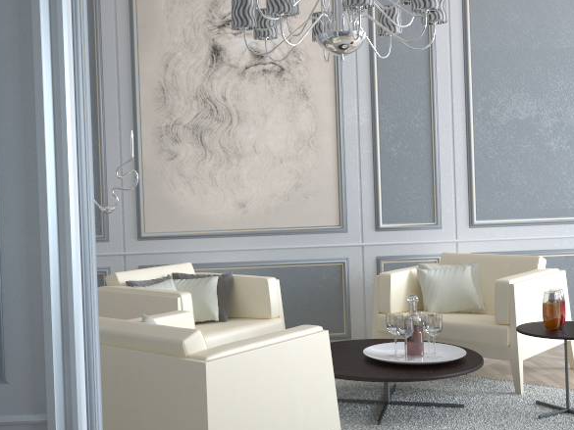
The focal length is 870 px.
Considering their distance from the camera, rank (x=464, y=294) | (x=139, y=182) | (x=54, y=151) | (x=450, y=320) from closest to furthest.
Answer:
(x=54, y=151) → (x=450, y=320) → (x=464, y=294) → (x=139, y=182)

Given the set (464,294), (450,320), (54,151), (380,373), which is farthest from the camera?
(464,294)

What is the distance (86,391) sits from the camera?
1.76m

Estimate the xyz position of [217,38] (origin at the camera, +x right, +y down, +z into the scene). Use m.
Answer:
(-0.43, -1.08, 5.28)

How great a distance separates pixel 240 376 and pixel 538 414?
174 cm

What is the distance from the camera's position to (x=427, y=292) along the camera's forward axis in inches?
192

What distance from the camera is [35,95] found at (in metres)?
1.63

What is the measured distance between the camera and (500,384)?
4.55 meters

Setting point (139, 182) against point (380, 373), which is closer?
point (380, 373)

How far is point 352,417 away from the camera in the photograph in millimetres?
3985

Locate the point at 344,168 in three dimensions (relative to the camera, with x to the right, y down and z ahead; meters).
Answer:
(0.35, -0.29, 5.41)

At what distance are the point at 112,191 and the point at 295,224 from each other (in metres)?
1.22

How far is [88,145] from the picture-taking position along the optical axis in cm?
189

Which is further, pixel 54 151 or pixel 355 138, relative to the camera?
pixel 355 138

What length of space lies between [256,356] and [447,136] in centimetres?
296

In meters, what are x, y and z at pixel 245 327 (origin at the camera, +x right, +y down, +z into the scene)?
(-0.22, 0.58, 4.52)

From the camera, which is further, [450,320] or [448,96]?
[448,96]

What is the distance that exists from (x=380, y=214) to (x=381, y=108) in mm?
655

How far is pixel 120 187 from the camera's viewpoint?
475 cm

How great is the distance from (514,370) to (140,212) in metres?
2.31

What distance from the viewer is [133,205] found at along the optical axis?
527 cm

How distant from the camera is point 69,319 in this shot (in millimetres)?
1679

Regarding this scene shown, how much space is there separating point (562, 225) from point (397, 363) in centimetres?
208
